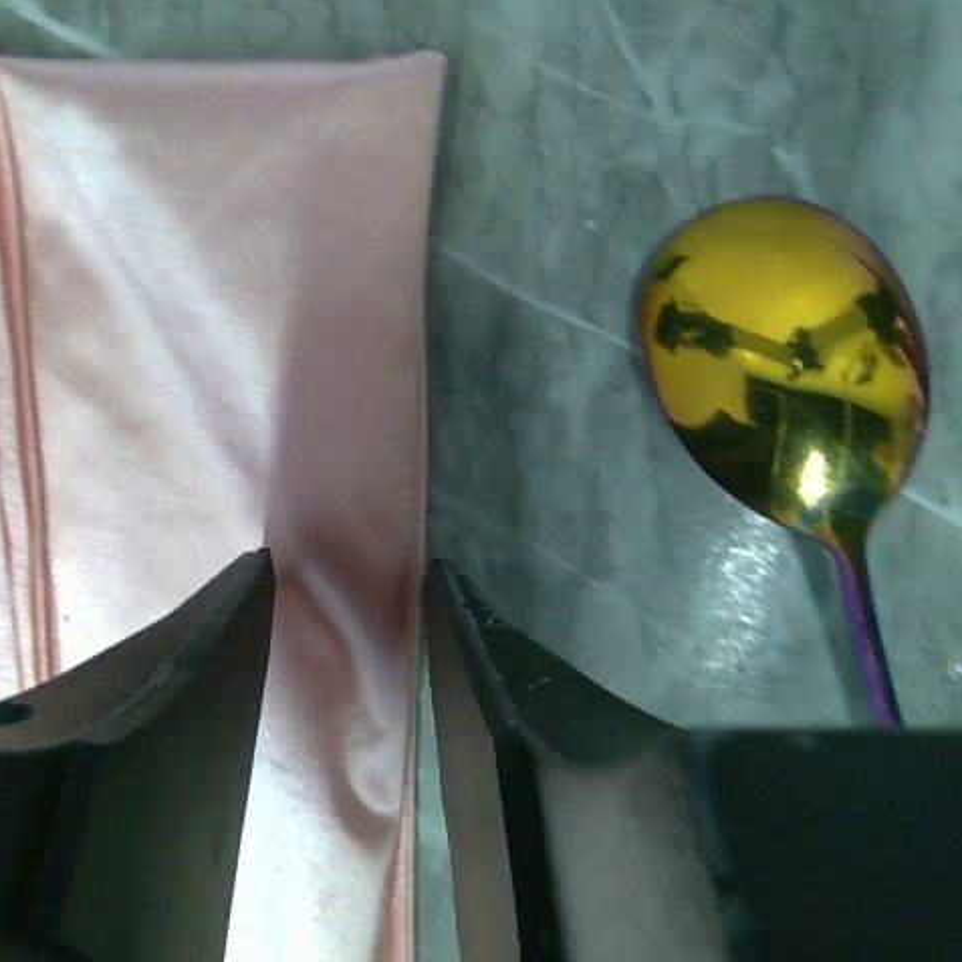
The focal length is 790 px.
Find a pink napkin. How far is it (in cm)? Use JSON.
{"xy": [67, 357], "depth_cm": 15.7}
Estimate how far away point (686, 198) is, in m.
0.132
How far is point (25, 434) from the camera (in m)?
0.160
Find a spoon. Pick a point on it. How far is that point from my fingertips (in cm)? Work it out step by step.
Where the fingertips would meet: pixel (348, 577), depth ≈ 14.9 cm
Spoon: pixel (783, 347), depth ≈ 12.1 cm
Forward = object depth - fingertip depth = 12.1 - 14.9 = -2.8 cm
Right of the fingertips ≈ 6.8 cm
Down from the fingertips ≈ -3.9 cm
Total distance = √(forward² + right² + down²) = √((-2.8)² + 6.8² + (-3.9)²) = 8.3 cm
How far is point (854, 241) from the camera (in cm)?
12.2
